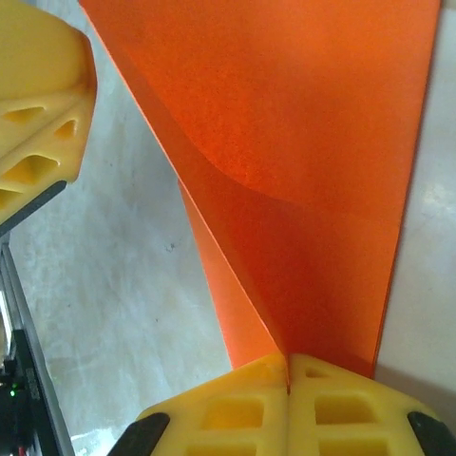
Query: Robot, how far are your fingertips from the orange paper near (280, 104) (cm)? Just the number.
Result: 7.3
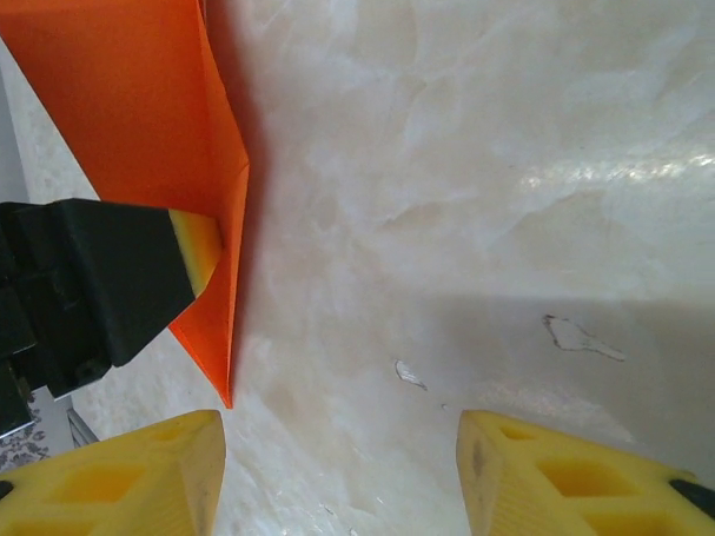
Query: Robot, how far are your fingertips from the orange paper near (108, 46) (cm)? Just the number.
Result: 17.6
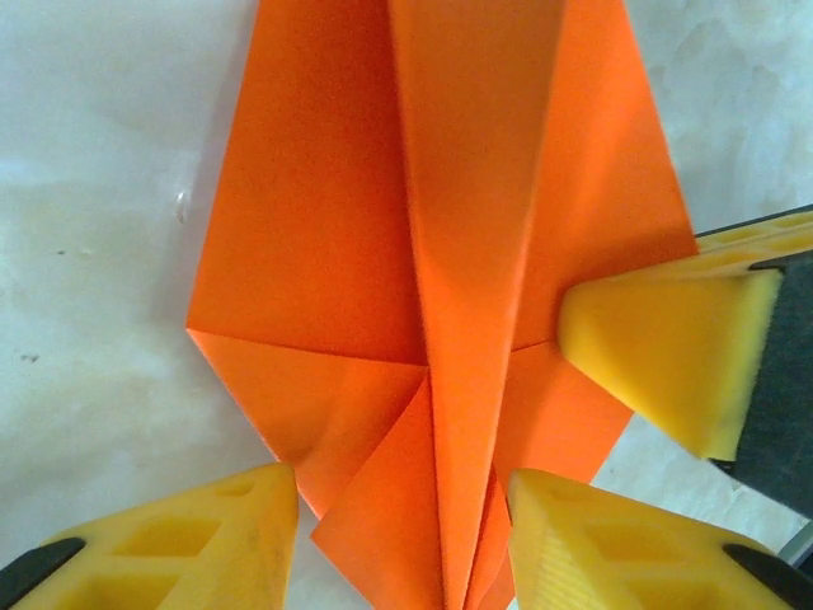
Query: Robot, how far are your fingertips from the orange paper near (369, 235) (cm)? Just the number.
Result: 4.9
